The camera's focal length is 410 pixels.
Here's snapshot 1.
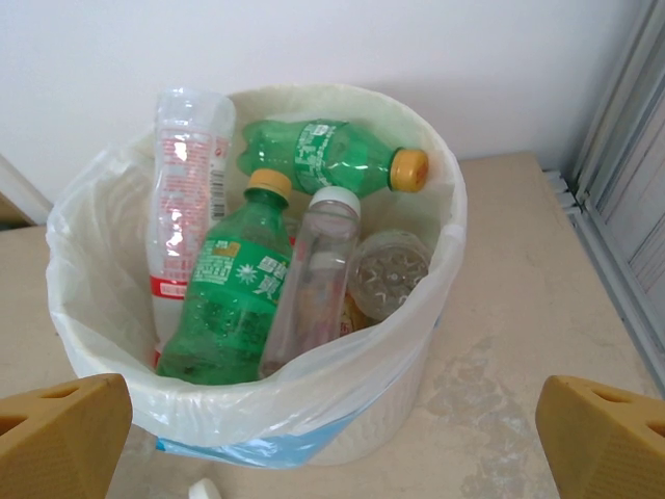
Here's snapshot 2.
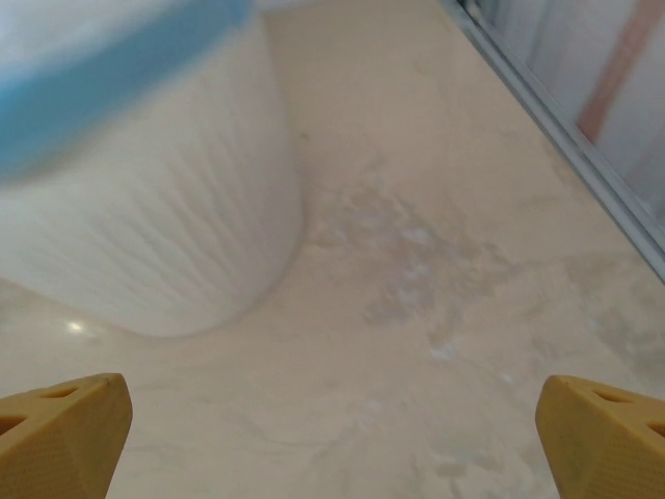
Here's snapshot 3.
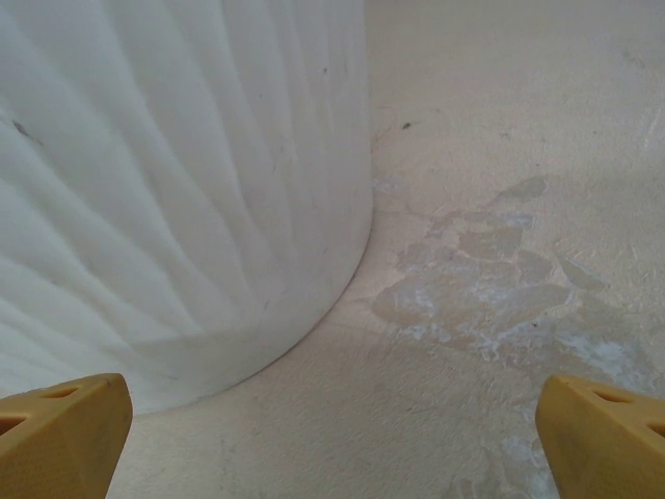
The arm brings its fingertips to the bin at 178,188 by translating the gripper four centimetres to the left, four centimetres up and two centimetres forward.
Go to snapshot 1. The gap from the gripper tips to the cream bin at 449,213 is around seventeen centimetres.
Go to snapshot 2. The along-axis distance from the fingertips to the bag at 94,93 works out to seven centimetres.
